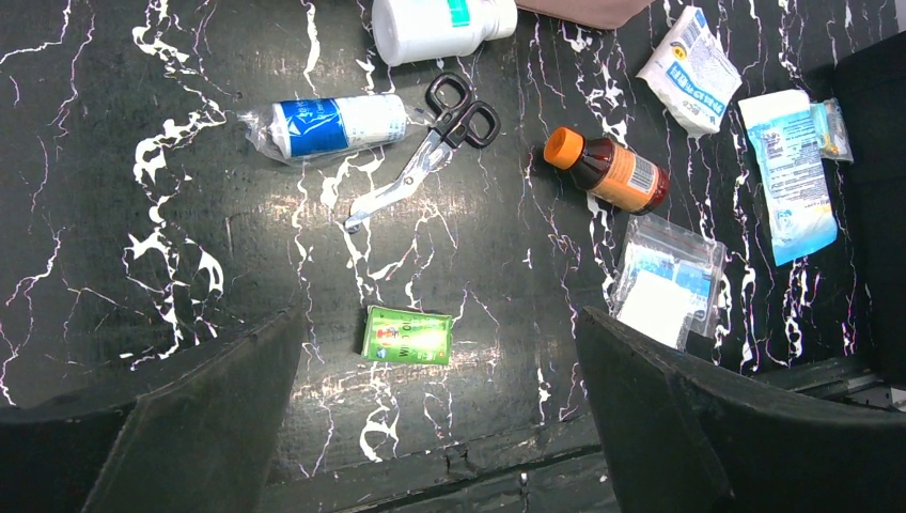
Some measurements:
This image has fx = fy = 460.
Question: Where the blue roll is the reference, is the amber bottle at 610,172 right or left of it in the photo?
Answer: right

Question: In this view, is the green packet located to the right of the fingertips? Reply YES or NO.
Answer: NO

Question: Which way, up or down in the image, would the green packet have to slide to end up at the blue roll?
Answer: up

